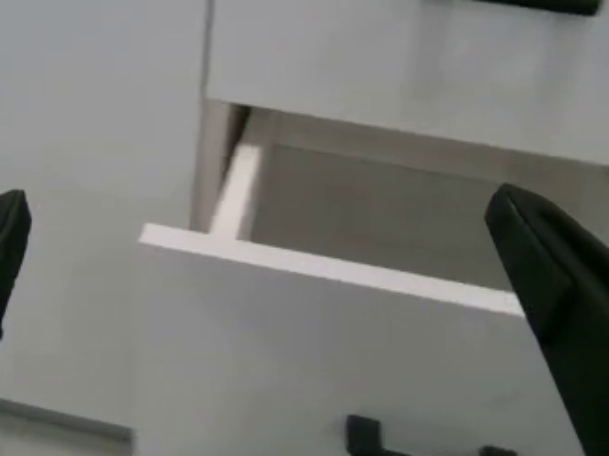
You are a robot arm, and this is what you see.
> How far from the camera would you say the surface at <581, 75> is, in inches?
about 16.7 in
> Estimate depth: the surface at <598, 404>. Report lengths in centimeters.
about 10.0 cm
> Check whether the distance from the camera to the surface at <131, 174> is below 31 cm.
no
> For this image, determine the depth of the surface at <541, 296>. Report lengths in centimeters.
about 11.4 cm
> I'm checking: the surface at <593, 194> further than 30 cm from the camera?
yes
